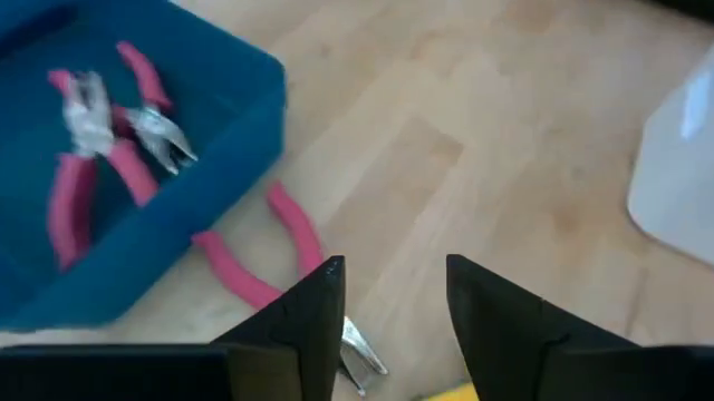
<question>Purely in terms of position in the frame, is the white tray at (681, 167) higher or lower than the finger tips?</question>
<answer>higher</answer>
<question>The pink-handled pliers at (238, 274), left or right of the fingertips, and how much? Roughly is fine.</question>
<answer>8 centimeters to the left</answer>
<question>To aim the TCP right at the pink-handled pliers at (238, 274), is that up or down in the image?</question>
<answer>down</answer>
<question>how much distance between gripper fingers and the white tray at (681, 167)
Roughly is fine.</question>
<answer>20 centimeters</answer>
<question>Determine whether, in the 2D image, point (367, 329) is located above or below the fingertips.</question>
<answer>below</answer>
